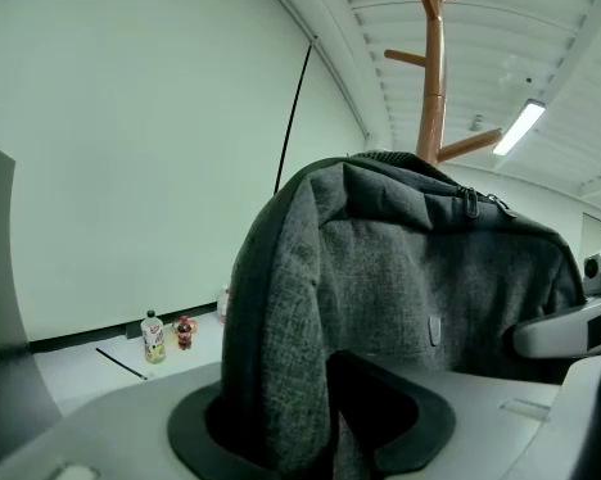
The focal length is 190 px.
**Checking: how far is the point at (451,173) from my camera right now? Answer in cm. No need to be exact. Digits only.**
293

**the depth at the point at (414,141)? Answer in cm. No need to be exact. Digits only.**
295

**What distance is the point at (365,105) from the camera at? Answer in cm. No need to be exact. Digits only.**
206

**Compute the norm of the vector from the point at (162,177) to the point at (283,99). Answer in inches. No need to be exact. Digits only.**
37

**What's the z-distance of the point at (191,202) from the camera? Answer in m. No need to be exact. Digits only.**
0.84

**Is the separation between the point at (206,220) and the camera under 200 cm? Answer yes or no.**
Yes.

